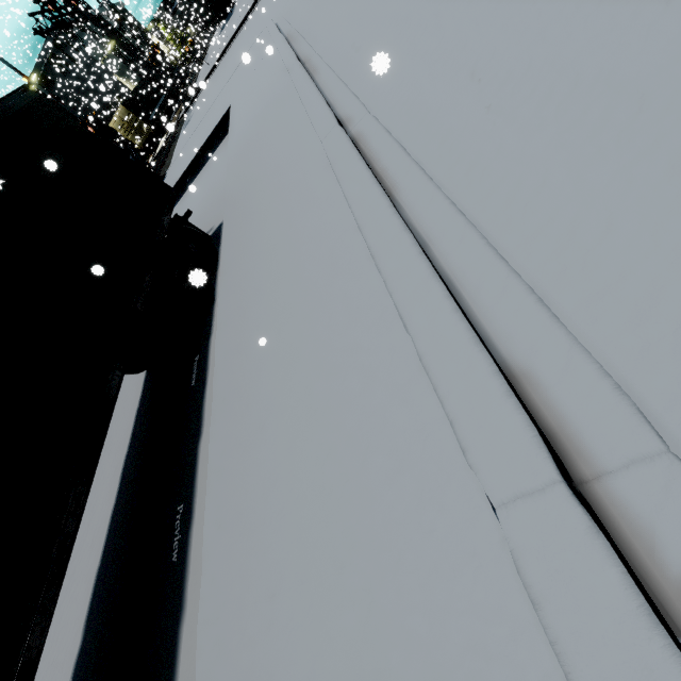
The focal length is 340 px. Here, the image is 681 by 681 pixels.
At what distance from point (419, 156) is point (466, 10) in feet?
7.45

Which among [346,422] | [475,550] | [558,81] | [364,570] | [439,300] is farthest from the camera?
[558,81]

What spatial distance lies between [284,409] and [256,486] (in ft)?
2.16

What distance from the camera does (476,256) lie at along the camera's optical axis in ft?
8.09

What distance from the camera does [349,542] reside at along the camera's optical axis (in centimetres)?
203

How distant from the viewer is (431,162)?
11.3 feet

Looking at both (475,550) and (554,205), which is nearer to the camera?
(475,550)

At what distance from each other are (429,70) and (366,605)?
5.38 m

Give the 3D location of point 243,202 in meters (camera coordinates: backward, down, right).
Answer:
(-6.36, -2.57, -1.82)

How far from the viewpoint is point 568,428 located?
169 cm

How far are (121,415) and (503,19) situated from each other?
9.44m

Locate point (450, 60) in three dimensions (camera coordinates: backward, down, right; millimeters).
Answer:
(-3938, -3242, 1274)

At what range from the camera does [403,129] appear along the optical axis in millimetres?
4039

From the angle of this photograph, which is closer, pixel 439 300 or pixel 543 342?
pixel 543 342

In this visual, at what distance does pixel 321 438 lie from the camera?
2537mm

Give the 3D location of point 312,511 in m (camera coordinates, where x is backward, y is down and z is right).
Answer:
(-2.32, 1.16, -0.19)

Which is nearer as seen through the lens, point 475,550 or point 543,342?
point 475,550

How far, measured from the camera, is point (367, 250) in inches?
122

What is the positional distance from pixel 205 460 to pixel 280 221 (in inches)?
132

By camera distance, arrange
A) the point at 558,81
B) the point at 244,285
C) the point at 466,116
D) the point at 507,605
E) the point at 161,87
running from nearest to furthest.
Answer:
the point at 507,605 < the point at 558,81 < the point at 466,116 < the point at 244,285 < the point at 161,87

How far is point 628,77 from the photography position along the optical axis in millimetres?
2314

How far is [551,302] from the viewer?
207cm

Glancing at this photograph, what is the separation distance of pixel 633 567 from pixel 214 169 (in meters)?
14.0
